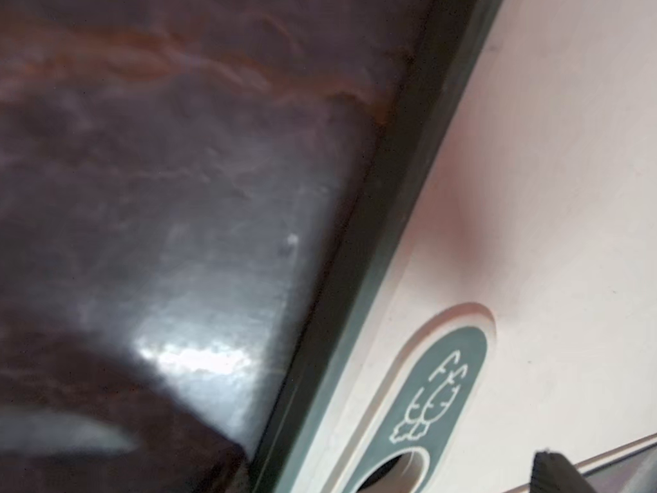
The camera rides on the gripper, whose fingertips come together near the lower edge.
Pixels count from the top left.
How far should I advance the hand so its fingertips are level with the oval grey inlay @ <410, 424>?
approx. 0.7 in
